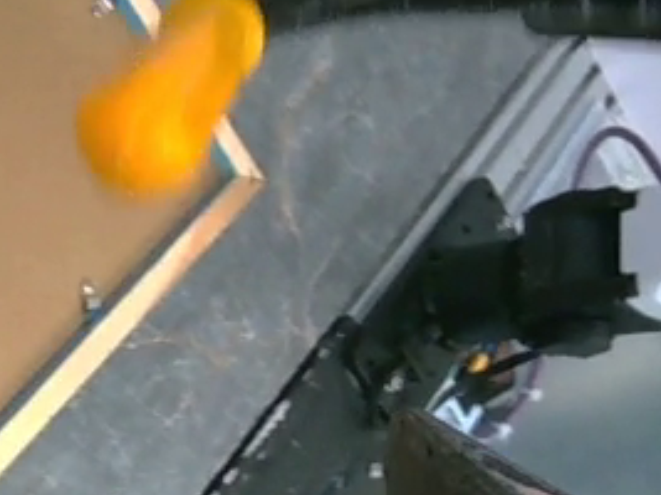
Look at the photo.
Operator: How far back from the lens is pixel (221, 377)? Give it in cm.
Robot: ~58.3 centimetres
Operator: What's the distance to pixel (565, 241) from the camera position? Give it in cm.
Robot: ~64.0 centimetres
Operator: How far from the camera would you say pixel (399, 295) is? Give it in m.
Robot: ~0.694 metres
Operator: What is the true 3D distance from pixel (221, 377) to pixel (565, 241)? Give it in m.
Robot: ~0.208 metres
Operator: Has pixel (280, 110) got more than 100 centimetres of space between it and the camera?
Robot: no
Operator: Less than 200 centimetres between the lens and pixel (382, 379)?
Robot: yes
